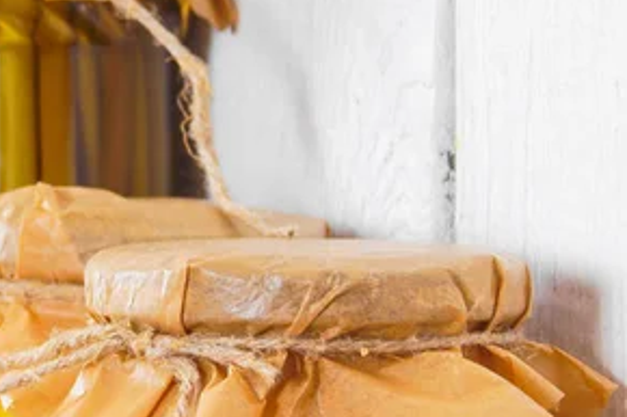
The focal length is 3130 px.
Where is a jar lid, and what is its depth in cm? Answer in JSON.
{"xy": [308, 286], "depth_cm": 56.0}
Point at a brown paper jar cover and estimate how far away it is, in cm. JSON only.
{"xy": [44, 258], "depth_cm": 63.3}
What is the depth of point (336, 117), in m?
0.678
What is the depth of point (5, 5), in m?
0.698
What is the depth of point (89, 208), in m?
0.637
